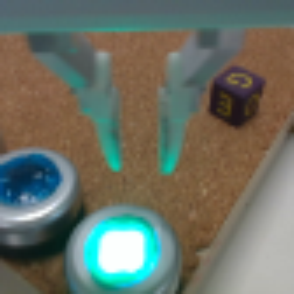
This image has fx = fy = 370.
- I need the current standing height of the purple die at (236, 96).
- 1.5 inches.
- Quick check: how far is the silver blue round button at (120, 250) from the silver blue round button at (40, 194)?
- 2.9 inches.
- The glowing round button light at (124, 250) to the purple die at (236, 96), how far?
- 6.9 inches.
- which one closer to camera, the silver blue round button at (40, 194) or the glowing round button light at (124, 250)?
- The glowing round button light.
